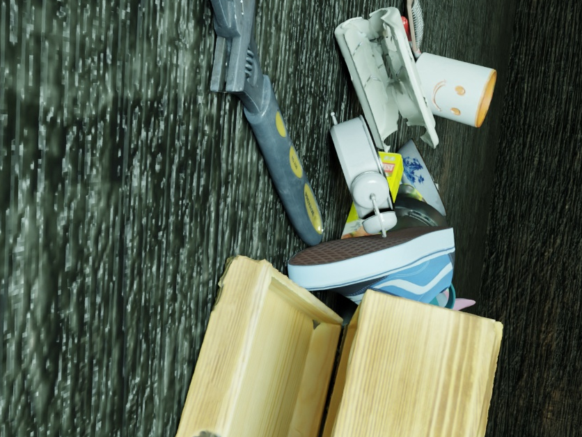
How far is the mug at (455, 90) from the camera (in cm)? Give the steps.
Edge pixels: (415, 64), (495, 84)
Actual size ≈ 11.5 cm
Size in the image = sqrt((495 - 415)^2 + (84 - 64)^2) = 82 px
Focal length ≈ 640 px
Depth = focal length * actual size / size in the image = 640 * 11.5 / 82 = 89.8 cm
